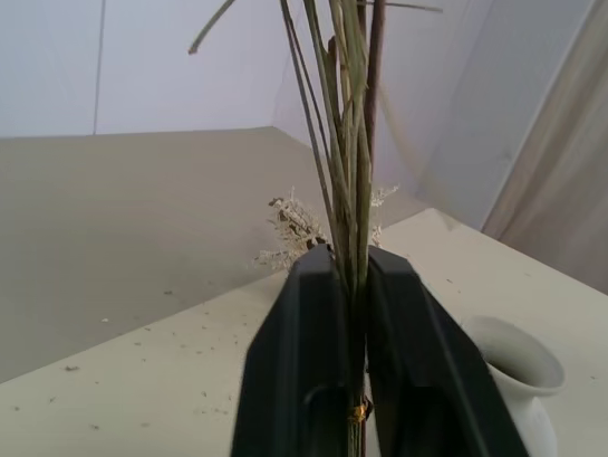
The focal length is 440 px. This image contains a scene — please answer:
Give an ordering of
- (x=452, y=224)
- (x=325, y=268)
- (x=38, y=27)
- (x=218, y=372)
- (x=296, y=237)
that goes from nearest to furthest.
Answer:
(x=325, y=268), (x=218, y=372), (x=296, y=237), (x=38, y=27), (x=452, y=224)

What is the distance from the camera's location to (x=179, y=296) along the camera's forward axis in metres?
0.386

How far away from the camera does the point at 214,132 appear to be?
2.767ft

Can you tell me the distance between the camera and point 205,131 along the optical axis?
835 millimetres

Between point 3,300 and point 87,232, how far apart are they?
0.388 feet

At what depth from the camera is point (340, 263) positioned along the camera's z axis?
0.082m

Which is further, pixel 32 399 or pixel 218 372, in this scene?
pixel 218 372

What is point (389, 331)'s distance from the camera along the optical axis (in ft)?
0.222

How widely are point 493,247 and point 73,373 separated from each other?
0.655 m

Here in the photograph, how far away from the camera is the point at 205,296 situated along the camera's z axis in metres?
0.396

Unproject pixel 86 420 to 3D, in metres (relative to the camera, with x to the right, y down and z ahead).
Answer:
(-0.130, 0.115, 0.258)

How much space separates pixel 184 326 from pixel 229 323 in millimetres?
38

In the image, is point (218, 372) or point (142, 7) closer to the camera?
point (218, 372)

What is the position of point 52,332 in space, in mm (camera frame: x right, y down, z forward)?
(-180, 74, 310)

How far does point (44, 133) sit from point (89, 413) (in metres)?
0.475

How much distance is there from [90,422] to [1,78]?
47.1cm

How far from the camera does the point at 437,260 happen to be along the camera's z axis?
2.039 feet

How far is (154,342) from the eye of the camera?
1.082ft

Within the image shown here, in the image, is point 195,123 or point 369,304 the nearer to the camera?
point 369,304

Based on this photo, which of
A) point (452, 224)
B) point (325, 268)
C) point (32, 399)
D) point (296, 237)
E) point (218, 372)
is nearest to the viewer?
point (325, 268)

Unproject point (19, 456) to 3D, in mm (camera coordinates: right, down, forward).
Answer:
(-152, 122, 230)

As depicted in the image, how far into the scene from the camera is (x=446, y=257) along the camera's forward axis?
63.9cm

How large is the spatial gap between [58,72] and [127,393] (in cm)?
47.9
